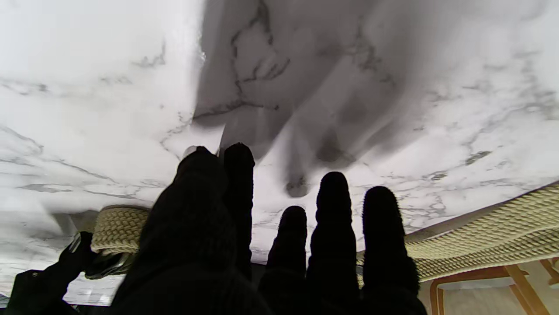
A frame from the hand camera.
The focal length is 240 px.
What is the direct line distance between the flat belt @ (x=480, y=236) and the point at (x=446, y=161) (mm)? 114 mm.
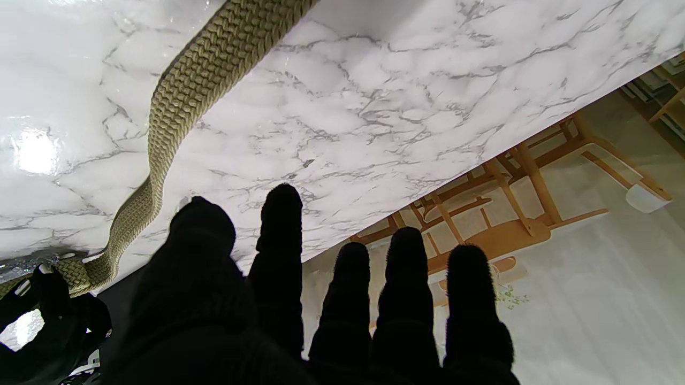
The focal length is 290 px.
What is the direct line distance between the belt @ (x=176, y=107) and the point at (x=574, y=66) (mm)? 341 mm.
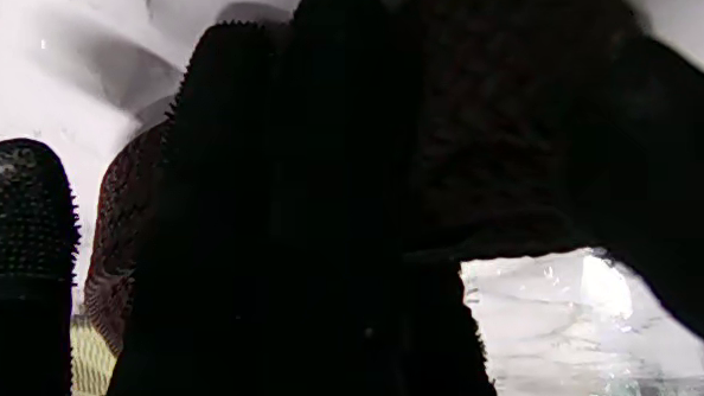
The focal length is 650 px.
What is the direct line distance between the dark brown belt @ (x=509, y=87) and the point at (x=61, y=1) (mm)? 81 mm.
